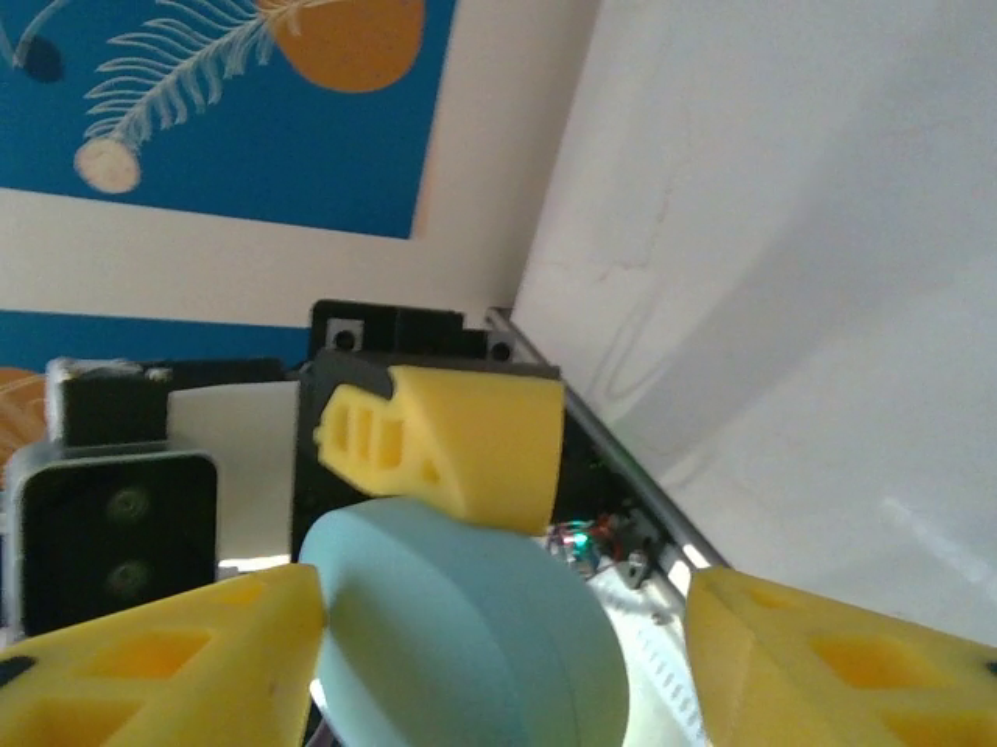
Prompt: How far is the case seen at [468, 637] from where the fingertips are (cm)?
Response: 1.6 cm

